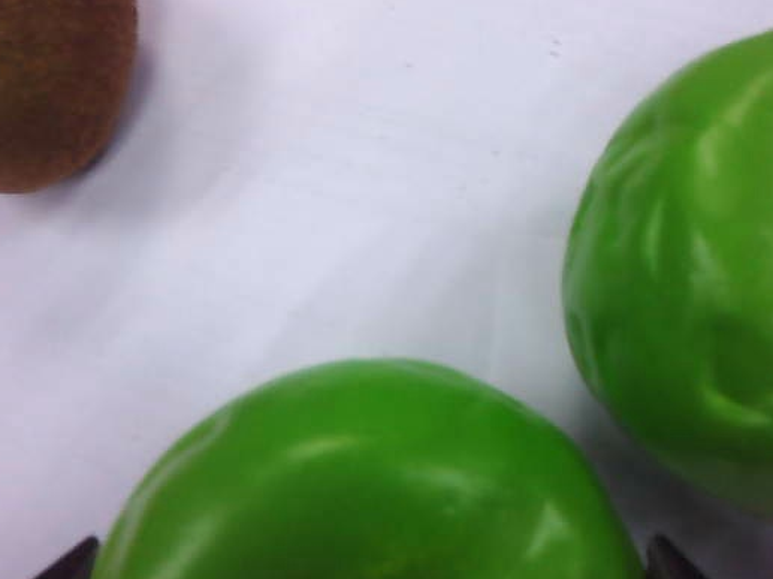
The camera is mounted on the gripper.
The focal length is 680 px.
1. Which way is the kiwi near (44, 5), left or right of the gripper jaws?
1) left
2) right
1) left
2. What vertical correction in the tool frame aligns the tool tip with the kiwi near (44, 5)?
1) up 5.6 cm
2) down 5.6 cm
1) up 5.6 cm
